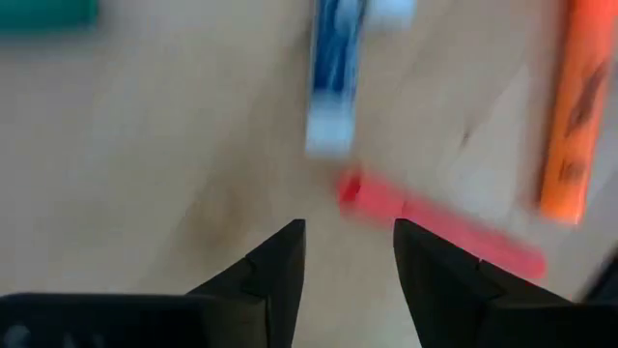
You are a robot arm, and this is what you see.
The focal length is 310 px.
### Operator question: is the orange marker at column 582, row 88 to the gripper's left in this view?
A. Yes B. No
B. No

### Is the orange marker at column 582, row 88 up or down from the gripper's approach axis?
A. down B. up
B. up

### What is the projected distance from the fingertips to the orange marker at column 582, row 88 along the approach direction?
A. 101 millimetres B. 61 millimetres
B. 61 millimetres

